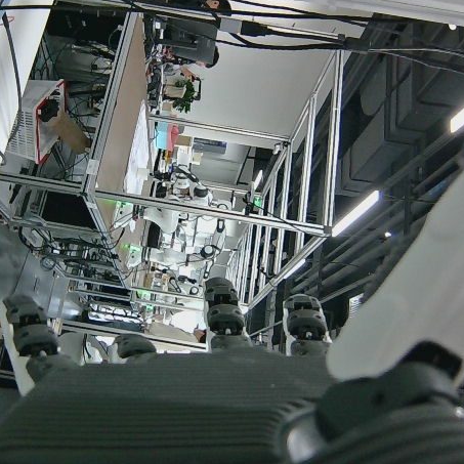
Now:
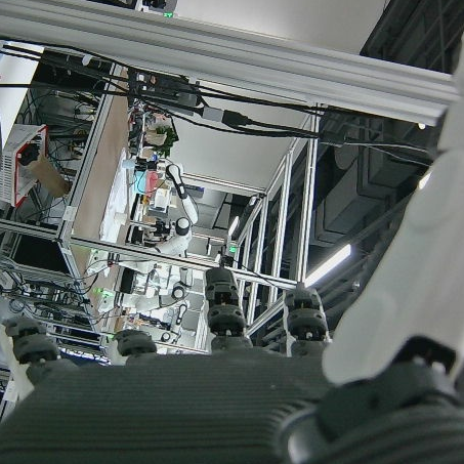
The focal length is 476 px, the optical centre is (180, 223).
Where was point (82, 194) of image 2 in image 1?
[104, 146]
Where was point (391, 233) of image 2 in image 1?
on the gripper
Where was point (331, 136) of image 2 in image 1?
[360, 39]
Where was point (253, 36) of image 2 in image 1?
out of view
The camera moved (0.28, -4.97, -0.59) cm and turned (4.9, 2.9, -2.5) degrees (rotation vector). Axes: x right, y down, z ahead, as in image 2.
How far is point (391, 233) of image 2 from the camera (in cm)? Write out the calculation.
Match in image 1: it moves with the camera, so can't triangulate
Depth by eye ≈ 10.2 cm
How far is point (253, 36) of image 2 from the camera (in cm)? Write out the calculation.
Match in image 1: out of view, so can't triangulate
Depth by eye ≈ 56.9 cm
